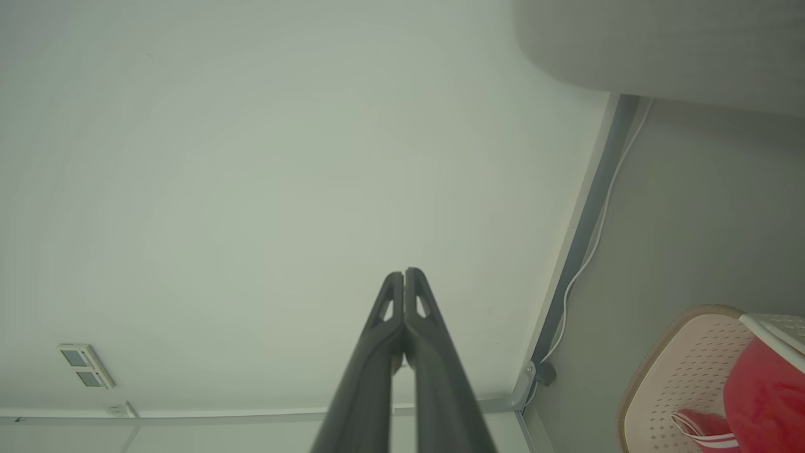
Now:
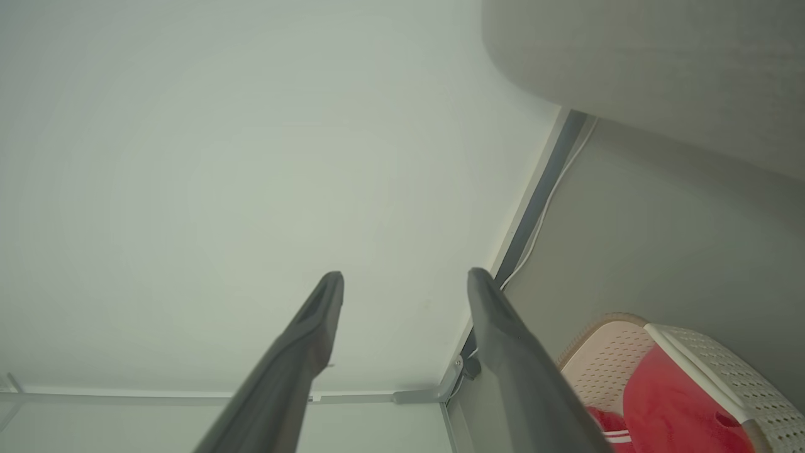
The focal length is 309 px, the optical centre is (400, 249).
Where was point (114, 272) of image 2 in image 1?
[205, 306]
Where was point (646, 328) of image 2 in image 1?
[742, 320]
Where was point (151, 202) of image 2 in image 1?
[230, 242]
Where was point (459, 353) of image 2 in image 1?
[530, 359]
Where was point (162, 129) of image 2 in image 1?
[234, 177]
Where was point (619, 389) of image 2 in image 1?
[717, 388]
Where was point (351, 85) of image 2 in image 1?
[393, 109]
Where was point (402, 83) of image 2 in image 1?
[440, 98]
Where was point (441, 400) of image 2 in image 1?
[516, 408]
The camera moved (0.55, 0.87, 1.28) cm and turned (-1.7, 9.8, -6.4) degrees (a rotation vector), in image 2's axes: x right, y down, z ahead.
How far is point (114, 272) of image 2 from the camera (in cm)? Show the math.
Match in image 1: (205, 306)
Lens distortion: small
Corrected for the turn = (205, 306) rotated by (1.7, -9.8, 6.4) degrees = (117, 276)
Parallax in y = 276 − 272 = 4 px, too small to triangulate
Estimated depth ≈ 67.2 cm
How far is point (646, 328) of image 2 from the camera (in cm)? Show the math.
Match in image 1: (742, 320)
Lens distortion: too large to triangulate
Estimated depth ≈ 33.5 cm
